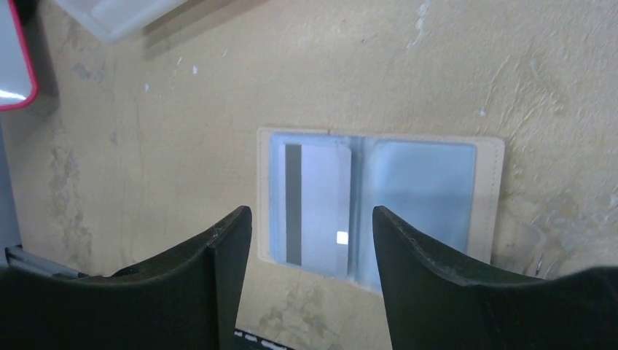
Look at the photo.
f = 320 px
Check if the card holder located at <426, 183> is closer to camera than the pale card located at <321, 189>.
Yes.
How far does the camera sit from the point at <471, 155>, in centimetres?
16.7 cm.
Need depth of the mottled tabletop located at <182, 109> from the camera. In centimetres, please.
28.3 cm.
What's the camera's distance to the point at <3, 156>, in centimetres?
54.3 cm.
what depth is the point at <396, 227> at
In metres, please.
0.112 m.
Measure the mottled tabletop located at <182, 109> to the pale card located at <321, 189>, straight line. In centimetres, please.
15.9 cm.
